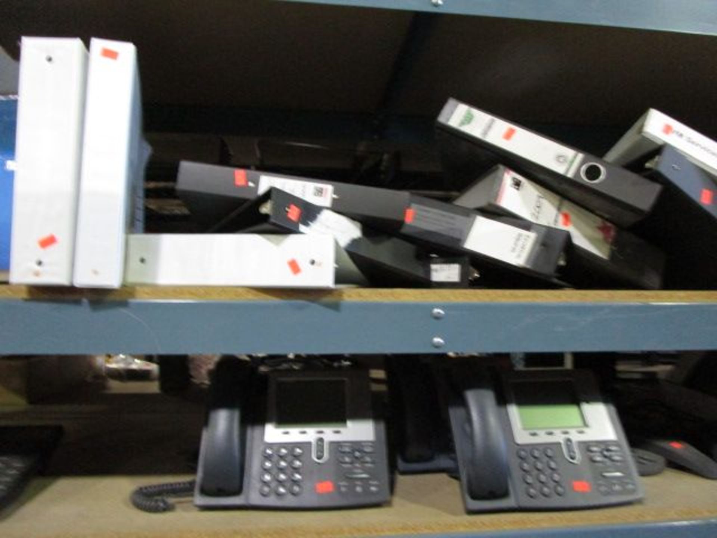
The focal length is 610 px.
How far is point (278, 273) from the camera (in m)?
0.74
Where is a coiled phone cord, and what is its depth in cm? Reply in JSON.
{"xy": [158, 495], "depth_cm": 81.1}
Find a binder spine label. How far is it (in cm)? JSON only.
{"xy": [515, 141], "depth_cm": 85.3}
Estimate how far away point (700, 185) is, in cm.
84.1
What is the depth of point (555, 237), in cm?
83.4
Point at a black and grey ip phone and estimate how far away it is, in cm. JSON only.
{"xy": [536, 441], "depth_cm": 86.4}
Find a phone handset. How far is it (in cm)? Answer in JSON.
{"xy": [224, 430], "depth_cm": 80.9}
